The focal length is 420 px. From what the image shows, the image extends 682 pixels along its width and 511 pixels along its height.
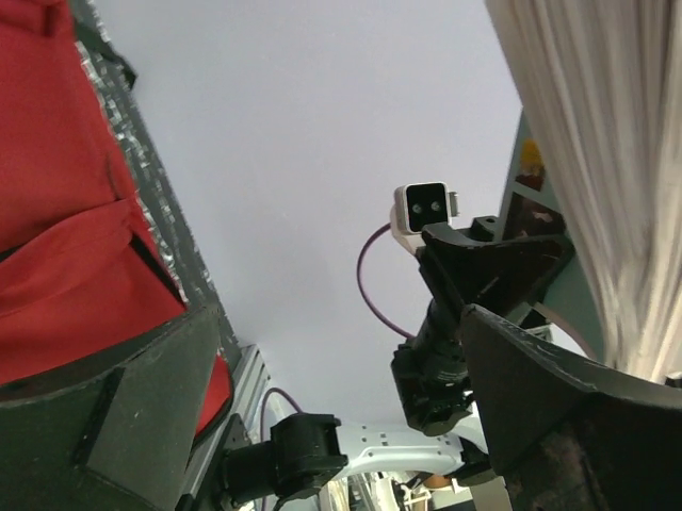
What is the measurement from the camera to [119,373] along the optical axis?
0.085m

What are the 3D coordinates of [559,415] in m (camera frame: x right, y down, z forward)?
(0.042, 0.030, 0.080)

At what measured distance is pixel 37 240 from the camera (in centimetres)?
26.3

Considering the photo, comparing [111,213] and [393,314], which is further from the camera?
[393,314]

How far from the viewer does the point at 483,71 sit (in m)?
0.705

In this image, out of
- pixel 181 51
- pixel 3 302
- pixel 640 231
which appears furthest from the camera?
pixel 181 51

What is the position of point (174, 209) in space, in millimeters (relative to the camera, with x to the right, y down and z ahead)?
(-264, -79, 649)

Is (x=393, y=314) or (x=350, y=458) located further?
(x=393, y=314)

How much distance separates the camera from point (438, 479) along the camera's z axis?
58.0cm

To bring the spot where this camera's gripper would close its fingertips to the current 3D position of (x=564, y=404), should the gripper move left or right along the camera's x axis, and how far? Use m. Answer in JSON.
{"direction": "right", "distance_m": 0.044}

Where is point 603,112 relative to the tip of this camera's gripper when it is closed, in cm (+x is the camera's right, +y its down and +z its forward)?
(10.8, -7.9, 1.9)

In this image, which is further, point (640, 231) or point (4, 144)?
point (4, 144)

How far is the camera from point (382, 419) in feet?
2.801

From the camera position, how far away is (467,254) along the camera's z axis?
28.3 cm

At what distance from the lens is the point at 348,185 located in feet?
2.431

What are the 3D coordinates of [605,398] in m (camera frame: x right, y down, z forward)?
(0.044, 0.023, 0.068)

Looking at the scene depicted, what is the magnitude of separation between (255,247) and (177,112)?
26.6 cm

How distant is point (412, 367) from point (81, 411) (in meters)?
0.347

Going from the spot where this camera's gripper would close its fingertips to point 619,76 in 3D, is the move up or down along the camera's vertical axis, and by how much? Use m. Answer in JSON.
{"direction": "up", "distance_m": 0.091}

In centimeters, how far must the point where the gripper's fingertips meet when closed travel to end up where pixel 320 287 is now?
63.6

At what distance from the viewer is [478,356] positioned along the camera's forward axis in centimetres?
12.8

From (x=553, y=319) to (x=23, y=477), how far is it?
9.71 inches

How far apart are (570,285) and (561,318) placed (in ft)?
0.071

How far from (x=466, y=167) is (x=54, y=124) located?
0.612 m

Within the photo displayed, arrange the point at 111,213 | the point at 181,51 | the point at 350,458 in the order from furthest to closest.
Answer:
the point at 181,51 > the point at 350,458 > the point at 111,213

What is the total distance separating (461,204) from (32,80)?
0.633 m

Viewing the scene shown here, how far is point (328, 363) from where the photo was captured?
2.692ft
